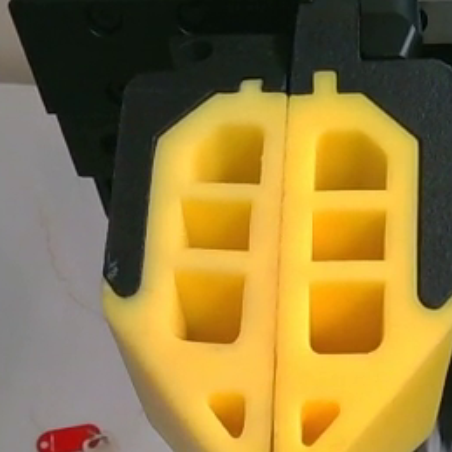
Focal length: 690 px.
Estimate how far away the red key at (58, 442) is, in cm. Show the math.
Physical span: about 4.8 cm
Edges: (36, 447), (98, 435)
Span in the image = sqrt((98 - 36)^2 + (447 - 435)^2) = 63 px
Distance from the camera = focal length * physical span / span in the image = 690 * 4.8 / 63 = 52.6 cm
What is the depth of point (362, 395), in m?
0.09
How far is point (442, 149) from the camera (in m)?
0.10
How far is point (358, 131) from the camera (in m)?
0.10
